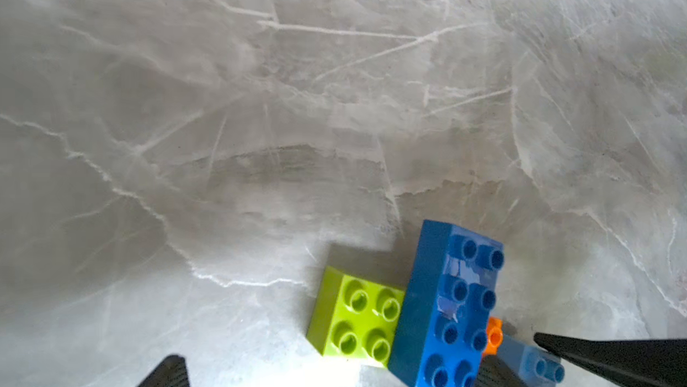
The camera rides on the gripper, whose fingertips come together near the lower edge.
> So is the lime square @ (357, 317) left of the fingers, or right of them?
My answer: right.
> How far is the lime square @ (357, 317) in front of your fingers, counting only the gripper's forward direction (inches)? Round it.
I'd say 2 in.
